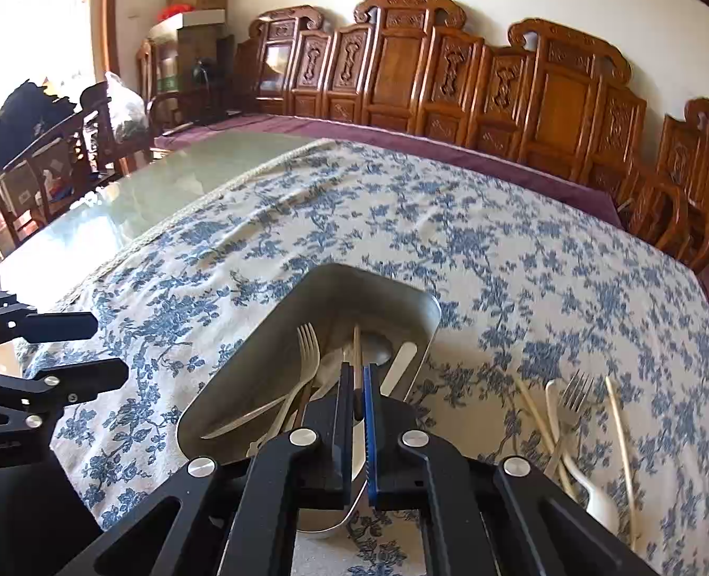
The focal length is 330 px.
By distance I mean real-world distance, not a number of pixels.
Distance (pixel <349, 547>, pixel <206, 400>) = 139 millimetres
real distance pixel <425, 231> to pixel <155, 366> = 374 millimetres
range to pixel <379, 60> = 1187 millimetres
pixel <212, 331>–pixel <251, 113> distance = 1728 millimetres
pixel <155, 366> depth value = 258 millimetres
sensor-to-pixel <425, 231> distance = 444 millimetres
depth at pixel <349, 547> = 164 millimetres
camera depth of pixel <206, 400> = 195 millimetres
